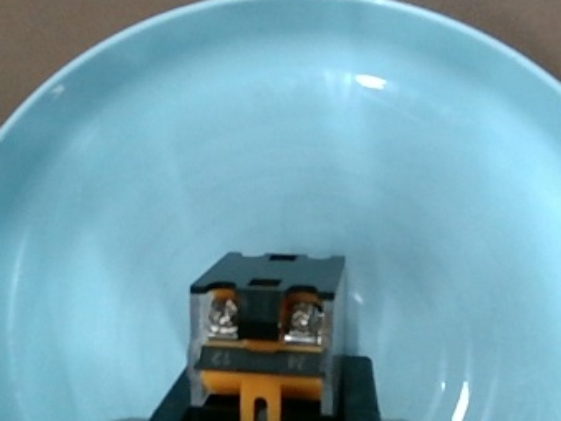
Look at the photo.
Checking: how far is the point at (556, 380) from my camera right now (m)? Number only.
0.161
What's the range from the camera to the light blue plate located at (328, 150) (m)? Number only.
0.159
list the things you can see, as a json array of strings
["light blue plate", "black and orange electrical switch part", "brown surface"]
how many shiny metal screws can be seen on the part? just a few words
two screws
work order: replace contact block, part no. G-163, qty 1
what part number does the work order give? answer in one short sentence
the part number is G-163.
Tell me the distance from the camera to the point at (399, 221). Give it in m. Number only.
0.160
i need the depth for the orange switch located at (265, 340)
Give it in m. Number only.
0.135
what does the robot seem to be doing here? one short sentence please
it seems to be picking up or placing a small electrical part at a plate.
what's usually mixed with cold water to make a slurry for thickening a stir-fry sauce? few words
cornstarch
